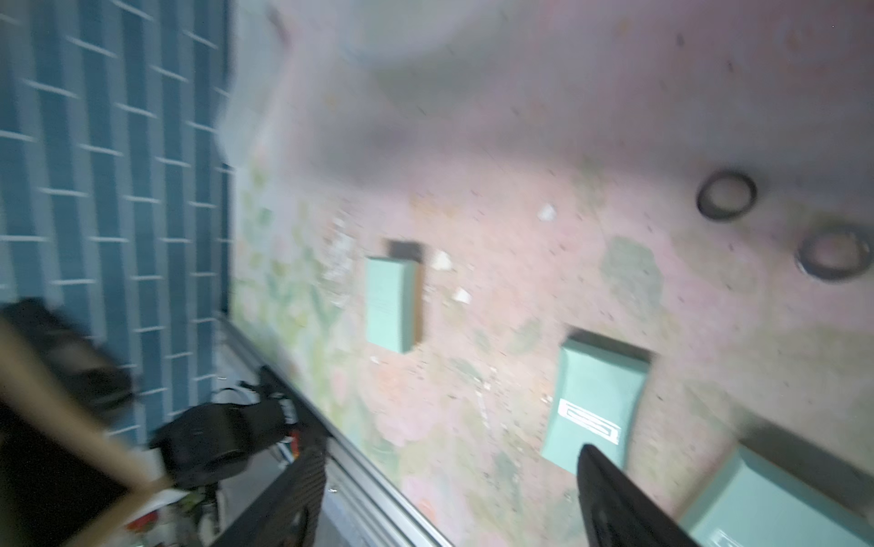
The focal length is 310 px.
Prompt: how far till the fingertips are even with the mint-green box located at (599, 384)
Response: 0.084 meters.

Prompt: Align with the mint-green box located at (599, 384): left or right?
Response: Right.

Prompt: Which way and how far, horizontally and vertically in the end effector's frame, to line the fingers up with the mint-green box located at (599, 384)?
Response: Right 0.098 meters, down 0.051 meters.

